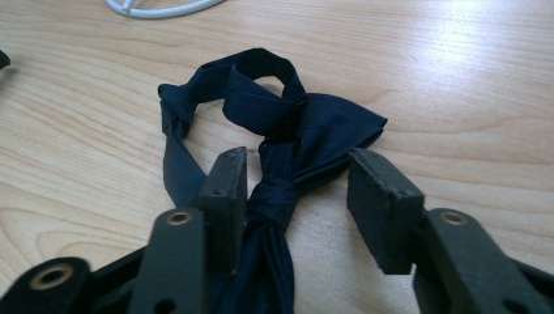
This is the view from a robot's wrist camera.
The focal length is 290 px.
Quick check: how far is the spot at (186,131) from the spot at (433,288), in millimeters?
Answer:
120 mm
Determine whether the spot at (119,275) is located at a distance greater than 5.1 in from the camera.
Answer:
No
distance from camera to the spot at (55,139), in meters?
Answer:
0.155 m
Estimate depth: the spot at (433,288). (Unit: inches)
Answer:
2.5 in
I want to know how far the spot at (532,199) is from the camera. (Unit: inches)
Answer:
4.2 in
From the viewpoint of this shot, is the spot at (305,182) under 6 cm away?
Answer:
No
